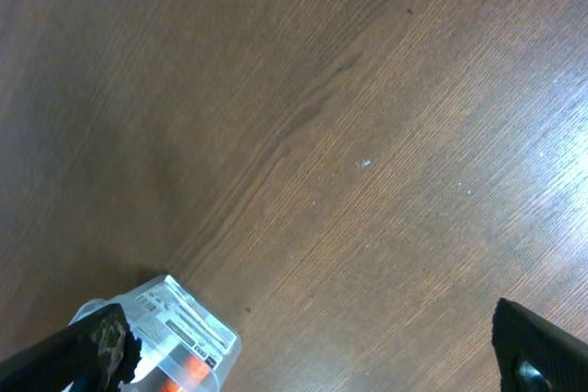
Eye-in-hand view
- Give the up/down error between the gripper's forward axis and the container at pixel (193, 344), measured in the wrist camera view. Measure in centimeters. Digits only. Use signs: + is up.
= -16.7
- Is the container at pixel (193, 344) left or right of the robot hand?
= left
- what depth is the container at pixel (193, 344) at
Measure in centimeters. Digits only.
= 29.6
